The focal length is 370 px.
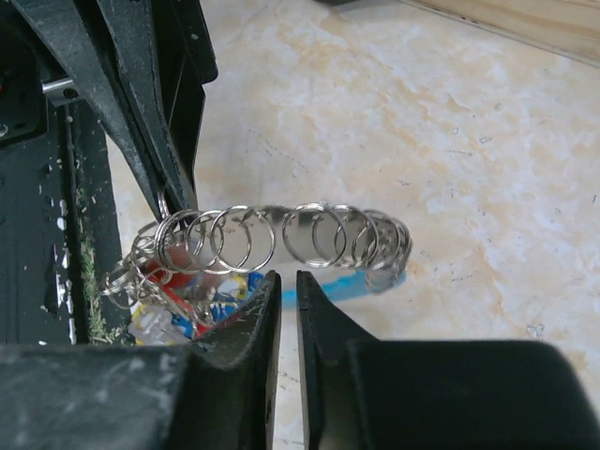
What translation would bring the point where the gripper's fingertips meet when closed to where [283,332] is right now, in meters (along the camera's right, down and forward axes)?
(-0.008, 0.053, 0.107)

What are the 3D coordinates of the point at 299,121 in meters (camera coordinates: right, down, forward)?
(0.000, -0.094, 0.324)

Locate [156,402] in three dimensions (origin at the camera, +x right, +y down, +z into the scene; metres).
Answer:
(-0.012, 0.015, 0.031)

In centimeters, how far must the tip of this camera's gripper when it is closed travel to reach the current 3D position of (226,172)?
18.3

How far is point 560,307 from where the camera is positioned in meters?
0.250

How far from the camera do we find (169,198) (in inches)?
5.27

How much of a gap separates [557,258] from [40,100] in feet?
1.508

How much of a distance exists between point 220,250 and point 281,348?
138 millimetres

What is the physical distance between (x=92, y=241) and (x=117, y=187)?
0.164ft

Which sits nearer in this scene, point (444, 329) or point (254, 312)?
point (254, 312)

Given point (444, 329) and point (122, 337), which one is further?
point (122, 337)

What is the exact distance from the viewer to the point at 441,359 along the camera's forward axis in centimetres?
3.3

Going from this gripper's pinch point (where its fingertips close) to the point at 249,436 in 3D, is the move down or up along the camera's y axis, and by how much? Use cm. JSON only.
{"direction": "down", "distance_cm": 1.8}

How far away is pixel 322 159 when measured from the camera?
0.307 metres

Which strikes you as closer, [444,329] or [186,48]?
[186,48]

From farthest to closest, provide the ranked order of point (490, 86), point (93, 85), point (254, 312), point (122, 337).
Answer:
point (490, 86) → point (122, 337) → point (93, 85) → point (254, 312)

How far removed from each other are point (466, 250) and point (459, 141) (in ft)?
0.318

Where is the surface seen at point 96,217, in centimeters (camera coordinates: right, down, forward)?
(-17.5, -0.9, 31.3)

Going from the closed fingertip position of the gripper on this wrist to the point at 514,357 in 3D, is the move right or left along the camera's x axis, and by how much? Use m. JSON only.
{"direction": "right", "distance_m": 0.024}

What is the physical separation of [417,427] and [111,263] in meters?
0.309

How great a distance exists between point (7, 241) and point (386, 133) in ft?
1.067

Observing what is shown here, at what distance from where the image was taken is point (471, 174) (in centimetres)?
29.3

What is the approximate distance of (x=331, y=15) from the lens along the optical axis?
371 mm

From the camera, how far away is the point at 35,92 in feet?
1.128

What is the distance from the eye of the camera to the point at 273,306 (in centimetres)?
11.8

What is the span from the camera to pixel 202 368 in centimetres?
3.9

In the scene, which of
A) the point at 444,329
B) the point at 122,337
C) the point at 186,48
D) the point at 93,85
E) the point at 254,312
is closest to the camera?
the point at 254,312
